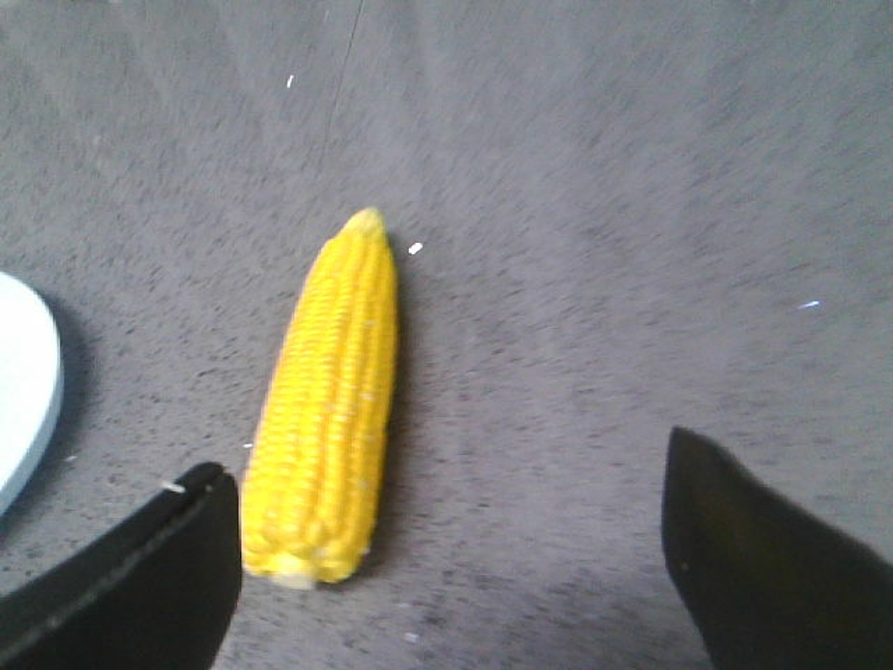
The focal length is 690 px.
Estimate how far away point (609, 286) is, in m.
0.338
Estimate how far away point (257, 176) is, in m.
0.415
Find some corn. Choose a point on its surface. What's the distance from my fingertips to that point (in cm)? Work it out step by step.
Where the fingertips would meet: at (459, 507), depth: about 11.7 cm
Corn: at (311, 487), depth: about 23.1 cm
Ahead = object depth - fingertip depth = 23.1 - 11.7 = 11.4 cm
Right of the fingertips: about -4.7 cm
Down from the fingertips: about 2.5 cm
Total distance = sqrt(ahead^2 + right^2 + down^2) = sqrt(11.4^2 + (-4.7)^2 + 2.5^2) = 12.6 cm
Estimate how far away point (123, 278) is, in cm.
37.2
